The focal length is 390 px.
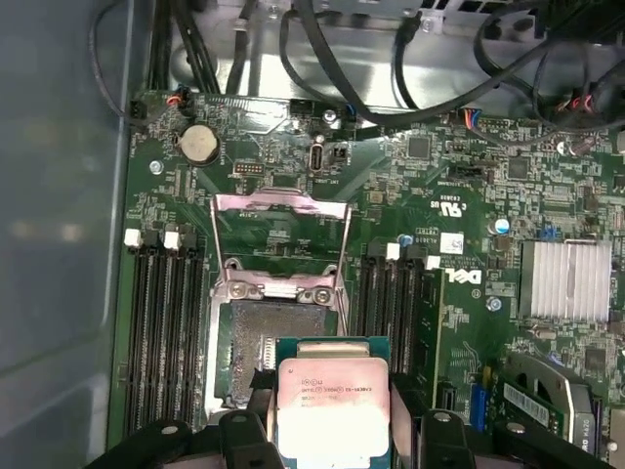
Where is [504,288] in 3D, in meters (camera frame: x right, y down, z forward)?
(0.111, 0.028, 0.220)

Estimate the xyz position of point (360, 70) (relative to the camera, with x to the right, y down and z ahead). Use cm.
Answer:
(3.0, -10.3, 23.4)

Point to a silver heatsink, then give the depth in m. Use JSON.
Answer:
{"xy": [572, 277], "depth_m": 0.212}

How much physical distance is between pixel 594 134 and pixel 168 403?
28.7 cm

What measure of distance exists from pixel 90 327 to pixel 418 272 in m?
0.174

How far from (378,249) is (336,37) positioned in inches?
5.20

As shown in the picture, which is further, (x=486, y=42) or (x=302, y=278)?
(x=486, y=42)

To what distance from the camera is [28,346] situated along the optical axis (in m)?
0.150

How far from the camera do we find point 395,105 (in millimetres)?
234

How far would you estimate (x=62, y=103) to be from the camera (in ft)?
0.521

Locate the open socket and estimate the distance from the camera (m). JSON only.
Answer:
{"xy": [264, 343], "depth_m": 0.213}

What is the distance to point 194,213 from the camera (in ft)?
0.714

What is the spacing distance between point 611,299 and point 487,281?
7.3cm

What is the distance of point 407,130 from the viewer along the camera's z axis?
0.221 meters

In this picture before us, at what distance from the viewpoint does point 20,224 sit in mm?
141

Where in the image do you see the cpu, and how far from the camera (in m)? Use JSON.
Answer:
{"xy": [333, 410], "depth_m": 0.148}

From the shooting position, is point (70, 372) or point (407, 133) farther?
point (407, 133)

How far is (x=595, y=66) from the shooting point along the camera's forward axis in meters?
0.221

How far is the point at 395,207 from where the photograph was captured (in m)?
0.220

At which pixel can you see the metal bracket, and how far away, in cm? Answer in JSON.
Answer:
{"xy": [279, 240], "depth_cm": 21.8}

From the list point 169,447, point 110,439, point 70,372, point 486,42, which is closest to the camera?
point 169,447
